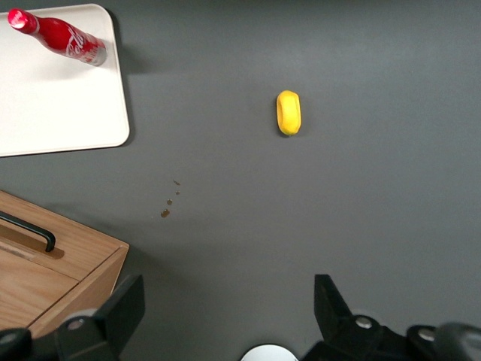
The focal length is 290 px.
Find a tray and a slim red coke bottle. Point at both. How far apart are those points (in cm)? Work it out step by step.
Tray: pixel (62, 103), depth ≈ 57.6 cm
Slim red coke bottle: pixel (57, 35), depth ≈ 43.4 cm
Difference in the image plane ≈ 10.4 cm
Depth difference = 57.6 - 43.4 = 14.2 cm
Straight-line distance = √(difference in the image plane² + depth difference²) = √(10.4² + 14.2²) = 17.6 cm
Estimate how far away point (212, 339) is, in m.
0.685
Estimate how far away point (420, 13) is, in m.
0.536
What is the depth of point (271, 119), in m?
0.578
